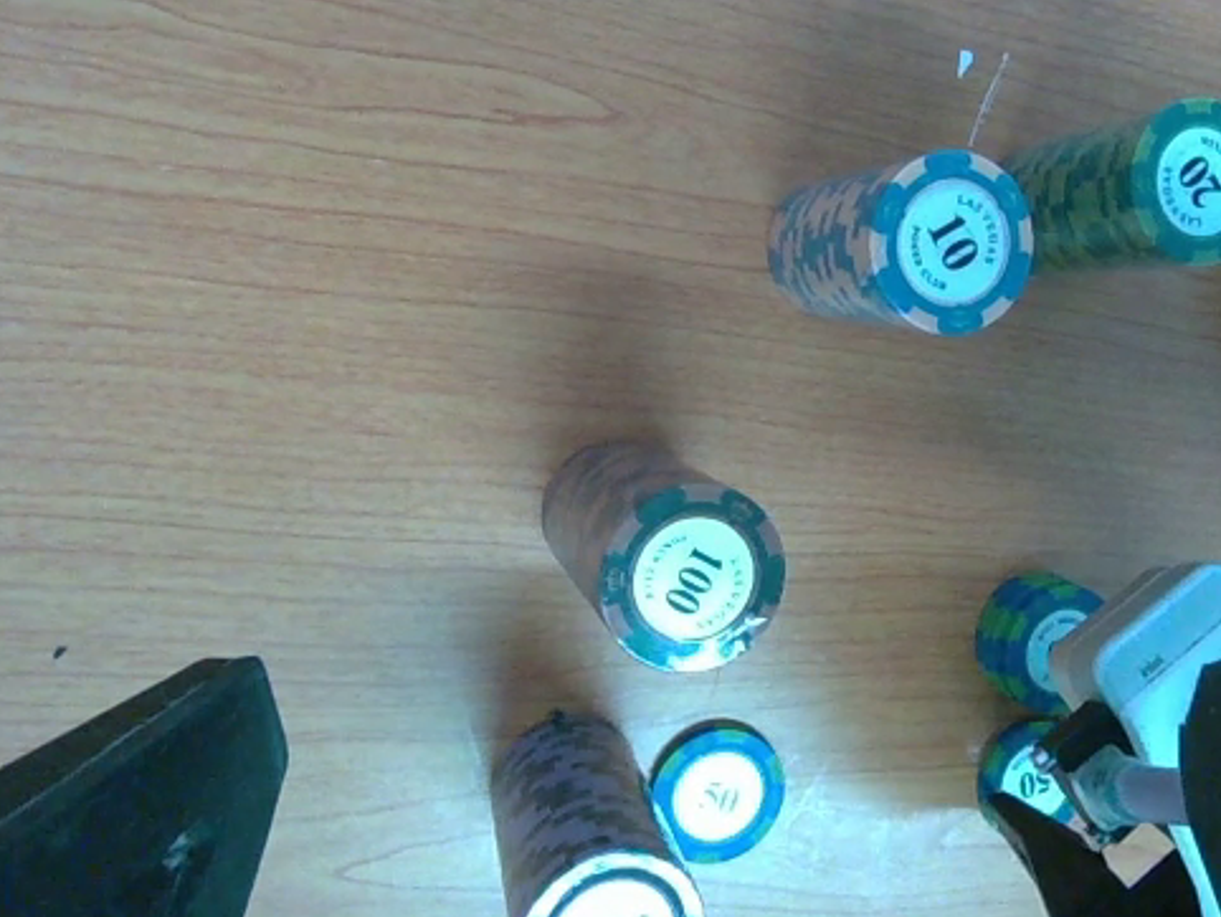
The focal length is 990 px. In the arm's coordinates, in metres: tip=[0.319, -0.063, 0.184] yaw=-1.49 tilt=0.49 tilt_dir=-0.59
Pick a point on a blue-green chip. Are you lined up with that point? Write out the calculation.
Blue-green chip: at (715, 781)
Where the gripper would land: (524, 459)
Gap right in the image ≈ 0.051 m
Gap up in the image ≈ -0.093 m
Image right, in the arm's axes = (cos(yaw), sin(yaw)) = (cos(-1.49), sin(-1.49)) = (0.081, -0.997)
Image up, in the arm's axes = (-sin(yaw), cos(yaw)) = (0.997, 0.081)
Move = gap right × image right + gap up × image up = 0.051 × (0.081, -0.997) + (-0.093) × (0.997, 0.081) = (-0.089, -0.058) m
New position = tip + move = (0.319, -0.063) + (-0.089, -0.058) = (0.230, -0.121) m
Length of the move = √((-0.089)² + (-0.058)²) = 0.106 m
Lined up (within 0.02 m)? 0.106 ≥ 0.02, so no
